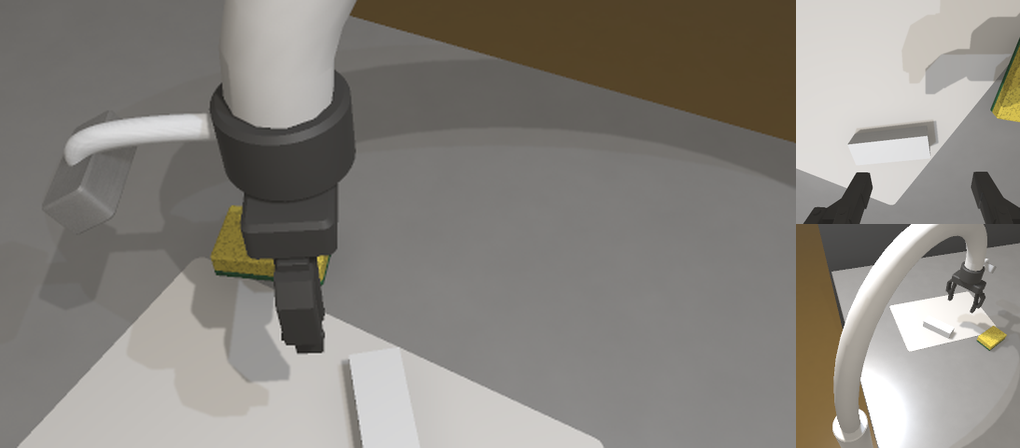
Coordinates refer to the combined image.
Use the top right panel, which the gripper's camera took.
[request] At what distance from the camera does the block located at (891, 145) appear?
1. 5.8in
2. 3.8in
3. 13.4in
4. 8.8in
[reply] 4.
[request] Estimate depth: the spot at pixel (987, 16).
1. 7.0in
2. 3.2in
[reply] 1.
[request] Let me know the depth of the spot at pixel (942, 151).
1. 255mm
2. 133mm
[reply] 1.
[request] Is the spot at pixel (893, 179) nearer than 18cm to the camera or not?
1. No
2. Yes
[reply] 1.
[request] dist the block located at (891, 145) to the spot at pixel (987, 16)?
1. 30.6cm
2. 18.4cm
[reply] 2.
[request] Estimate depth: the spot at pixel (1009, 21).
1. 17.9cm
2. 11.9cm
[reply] 1.
